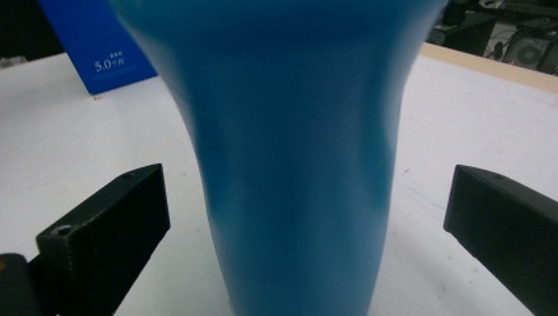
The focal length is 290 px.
lens-to-point at 49,150 distance - 10.1 in
lens-to-point at 407,281 distance - 5.7 in
lens-to-point at 528,169 distance - 7.8 in
